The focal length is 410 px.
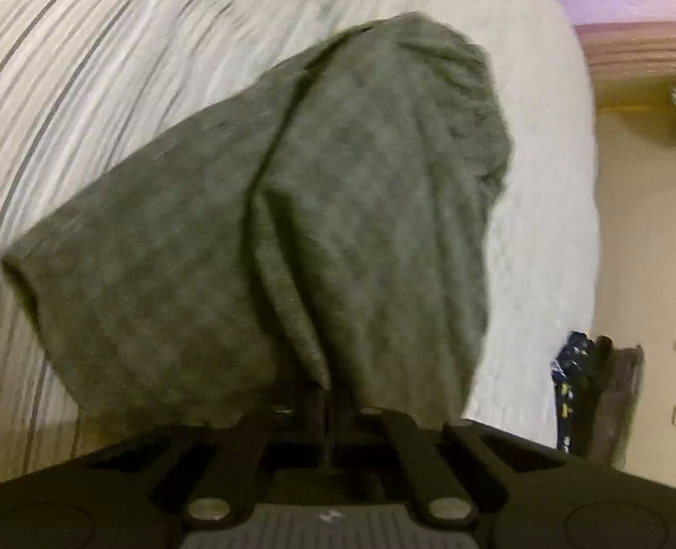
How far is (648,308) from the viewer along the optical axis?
1458mm

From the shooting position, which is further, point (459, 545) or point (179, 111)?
point (179, 111)

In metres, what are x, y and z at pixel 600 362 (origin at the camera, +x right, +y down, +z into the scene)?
(0.534, 0.173, 0.691)

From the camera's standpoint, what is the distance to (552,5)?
0.87m

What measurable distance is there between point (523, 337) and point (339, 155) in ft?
1.46

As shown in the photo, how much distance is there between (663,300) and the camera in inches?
55.79

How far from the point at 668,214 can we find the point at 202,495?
7.135 ft

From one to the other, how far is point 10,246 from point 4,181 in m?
0.02

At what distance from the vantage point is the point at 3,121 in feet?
0.29

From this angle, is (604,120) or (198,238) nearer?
(198,238)

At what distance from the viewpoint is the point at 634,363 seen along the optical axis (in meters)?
0.64

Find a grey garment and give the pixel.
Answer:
[338,215]

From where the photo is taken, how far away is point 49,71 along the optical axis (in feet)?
0.32

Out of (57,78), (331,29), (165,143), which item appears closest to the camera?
(57,78)

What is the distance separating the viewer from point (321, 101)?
0.560 ft

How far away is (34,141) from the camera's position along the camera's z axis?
97mm

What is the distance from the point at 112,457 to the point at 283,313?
0.09 meters

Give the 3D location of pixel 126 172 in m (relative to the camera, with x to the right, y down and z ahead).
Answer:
(-0.072, -0.036, 0.124)
